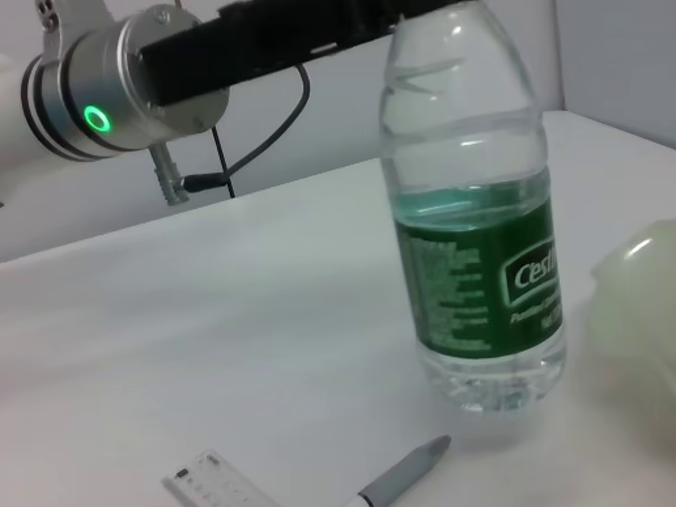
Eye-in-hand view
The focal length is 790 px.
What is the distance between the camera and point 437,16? About 26.6 cm from the camera.
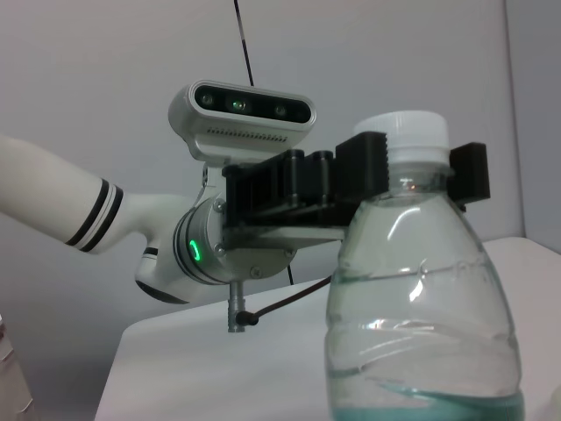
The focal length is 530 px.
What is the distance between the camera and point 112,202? About 39.6 cm from the camera.
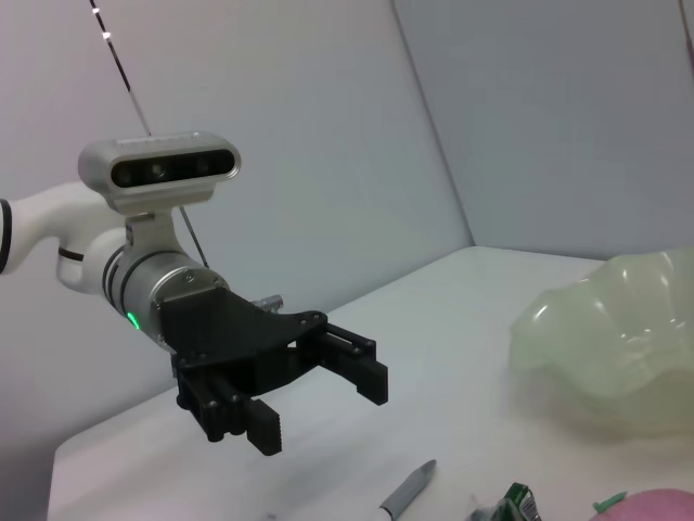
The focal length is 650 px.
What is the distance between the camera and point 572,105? About 67.3 cm from the camera.
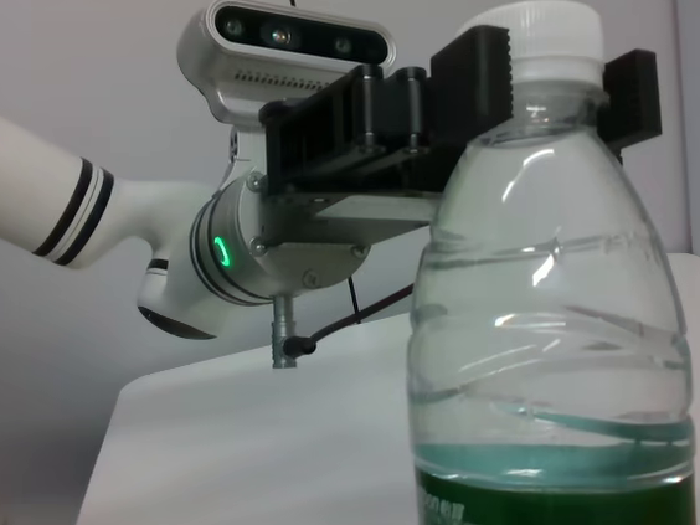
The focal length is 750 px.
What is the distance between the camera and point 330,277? About 26.1 cm from the camera.
